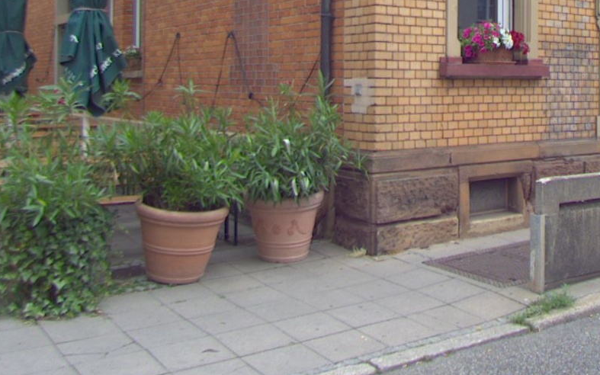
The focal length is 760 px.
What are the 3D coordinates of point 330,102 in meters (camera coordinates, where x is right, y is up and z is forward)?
(0.28, 0.74, 6.91)

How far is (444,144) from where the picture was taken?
23.1 ft

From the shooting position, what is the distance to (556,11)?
302 inches

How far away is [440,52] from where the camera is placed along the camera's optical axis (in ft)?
22.7

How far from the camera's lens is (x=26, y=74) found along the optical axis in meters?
10.2

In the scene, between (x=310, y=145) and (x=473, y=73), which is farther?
(x=473, y=73)

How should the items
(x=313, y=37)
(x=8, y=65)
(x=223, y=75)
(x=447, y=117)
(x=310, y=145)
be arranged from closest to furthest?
(x=310, y=145)
(x=447, y=117)
(x=313, y=37)
(x=223, y=75)
(x=8, y=65)

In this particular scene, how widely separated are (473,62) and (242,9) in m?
3.09

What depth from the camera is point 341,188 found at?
279 inches

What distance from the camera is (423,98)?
22.6 ft

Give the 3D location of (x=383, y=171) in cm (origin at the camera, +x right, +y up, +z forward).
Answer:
(74, 12, 668)

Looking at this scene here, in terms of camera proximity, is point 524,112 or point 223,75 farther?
point 223,75

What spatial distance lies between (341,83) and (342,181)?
0.89m

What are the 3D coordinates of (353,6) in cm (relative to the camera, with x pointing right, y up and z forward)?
(48, 160, 688)

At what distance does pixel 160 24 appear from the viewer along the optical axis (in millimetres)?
11200

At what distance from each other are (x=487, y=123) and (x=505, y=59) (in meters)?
0.65

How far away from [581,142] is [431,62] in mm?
2218

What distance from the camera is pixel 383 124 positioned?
21.9 feet

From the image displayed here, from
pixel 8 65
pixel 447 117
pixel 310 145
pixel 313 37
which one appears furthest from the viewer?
pixel 8 65

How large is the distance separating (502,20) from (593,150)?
198 cm

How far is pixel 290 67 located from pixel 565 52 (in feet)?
9.69

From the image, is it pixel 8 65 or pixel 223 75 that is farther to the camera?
pixel 8 65

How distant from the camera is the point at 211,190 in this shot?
595cm
